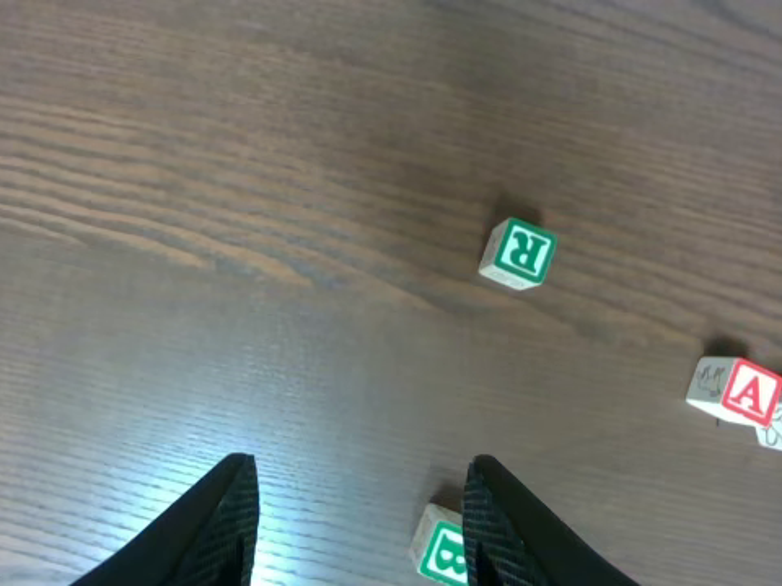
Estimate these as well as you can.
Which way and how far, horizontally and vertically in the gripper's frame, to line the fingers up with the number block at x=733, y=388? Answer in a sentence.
The gripper should go 20.9 centimetres to the right and 10.2 centimetres down.
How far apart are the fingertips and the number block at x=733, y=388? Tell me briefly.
28.6 centimetres.
